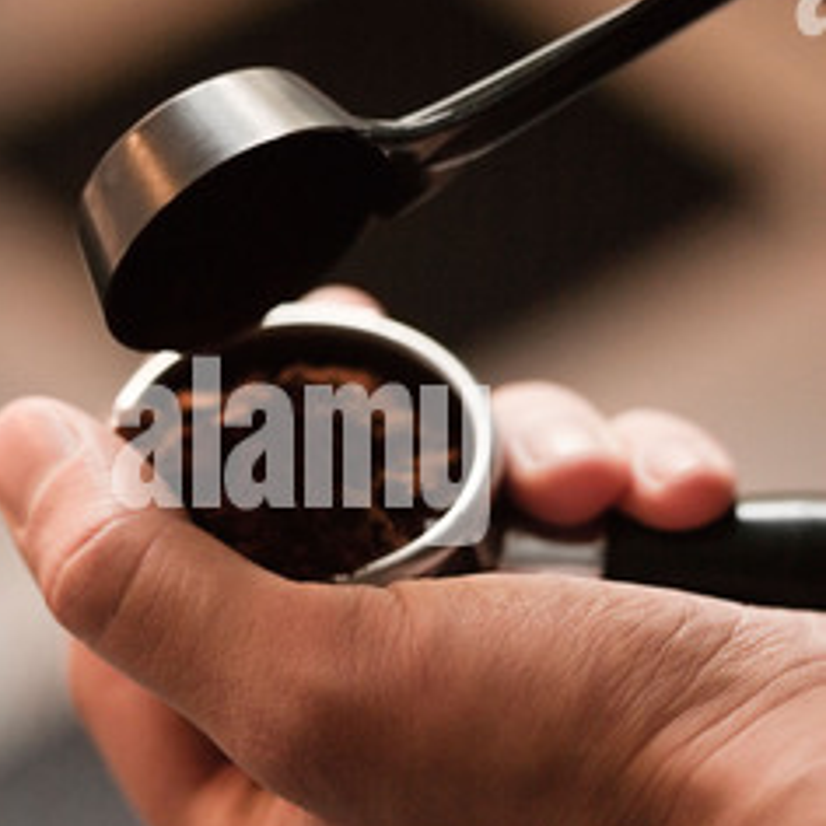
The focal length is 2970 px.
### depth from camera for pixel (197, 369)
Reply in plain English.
Roughly 54.1 centimetres.

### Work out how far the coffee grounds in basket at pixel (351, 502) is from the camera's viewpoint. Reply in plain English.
The coffee grounds in basket at pixel (351, 502) sits about 52.7 centimetres away.

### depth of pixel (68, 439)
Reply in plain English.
Close to 53.4 centimetres.

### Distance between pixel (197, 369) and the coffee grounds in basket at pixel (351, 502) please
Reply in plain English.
Just about 3.9 centimetres.

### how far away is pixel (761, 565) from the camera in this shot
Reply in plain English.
The depth is 56.2 centimetres.

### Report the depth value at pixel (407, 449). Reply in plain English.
Roughly 53.2 centimetres.

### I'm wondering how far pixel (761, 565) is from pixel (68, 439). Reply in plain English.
About 13.4 centimetres apart.

